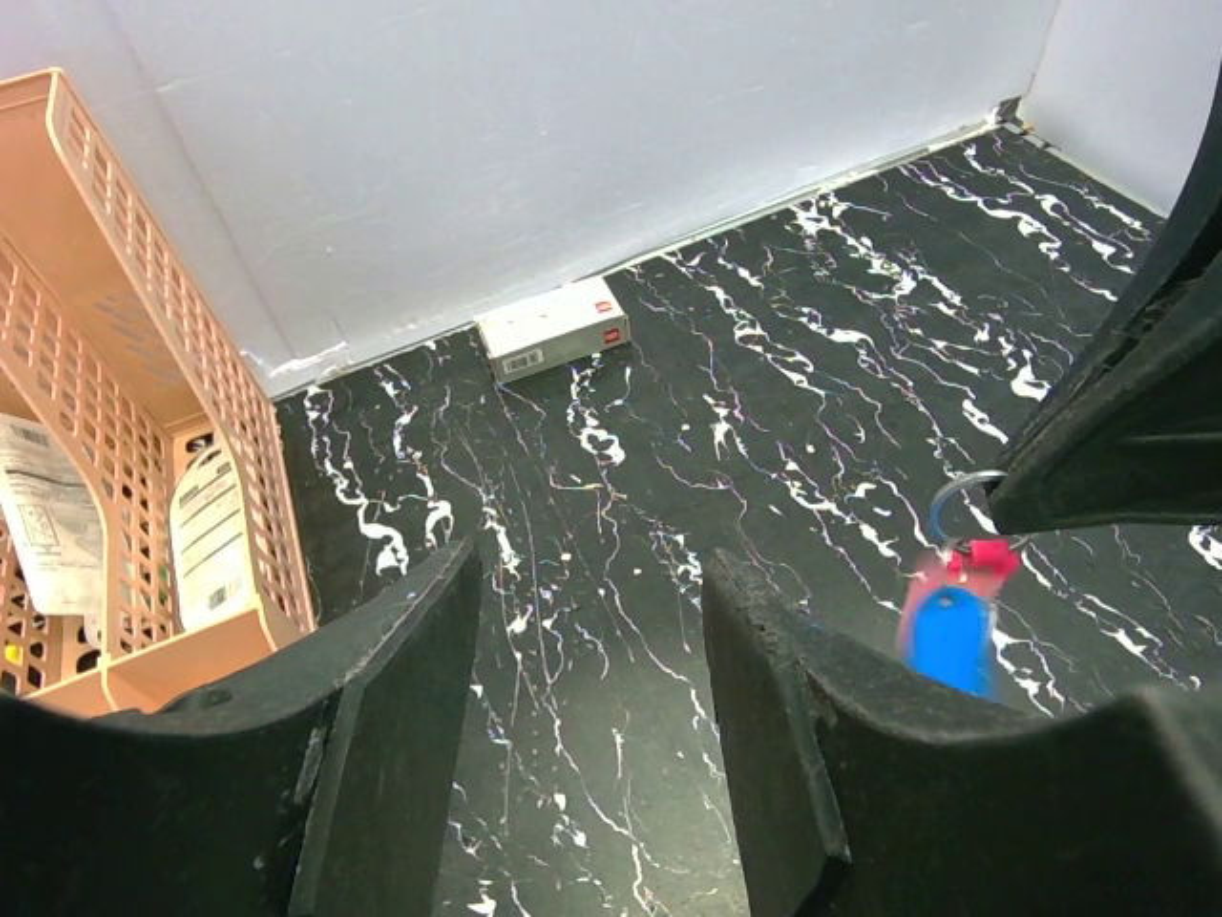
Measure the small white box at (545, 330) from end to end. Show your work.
Real size ≈ 11.2 cm
Opposite edges: (485, 351), (619, 306)
Size in pixels = sqrt((619 - 485)^2 + (351 - 306)^2) = 141 px
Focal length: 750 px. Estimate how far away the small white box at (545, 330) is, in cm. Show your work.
Depth = focal length * real size / size in pixels = 750 * 11.2 / 141 = 59.6 cm
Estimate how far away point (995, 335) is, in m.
0.58
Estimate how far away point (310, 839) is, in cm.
6.4
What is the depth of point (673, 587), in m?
0.47
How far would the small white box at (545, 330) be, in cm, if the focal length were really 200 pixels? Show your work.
Depth = focal length * real size / size in pixels = 200 * 11.2 / 141 = 15.9 cm
